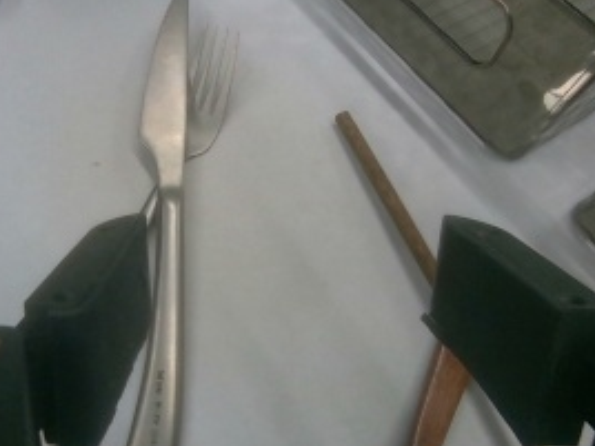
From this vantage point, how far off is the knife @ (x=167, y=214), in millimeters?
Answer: 197
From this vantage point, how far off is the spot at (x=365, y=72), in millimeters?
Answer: 253
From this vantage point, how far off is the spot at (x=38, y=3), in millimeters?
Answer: 251
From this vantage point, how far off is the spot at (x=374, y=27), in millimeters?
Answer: 262
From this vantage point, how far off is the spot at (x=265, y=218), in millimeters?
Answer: 211
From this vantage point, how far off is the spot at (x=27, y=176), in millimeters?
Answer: 206
